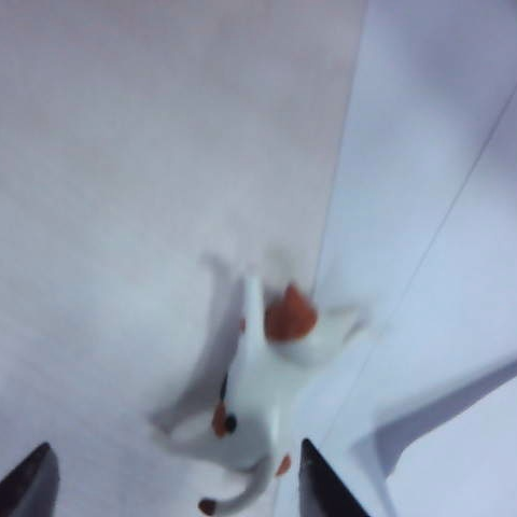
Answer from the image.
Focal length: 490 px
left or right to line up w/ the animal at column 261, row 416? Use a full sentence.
The animal at column 261, row 416 lies to the gripper's right.

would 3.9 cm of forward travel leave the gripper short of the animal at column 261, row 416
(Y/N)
N.

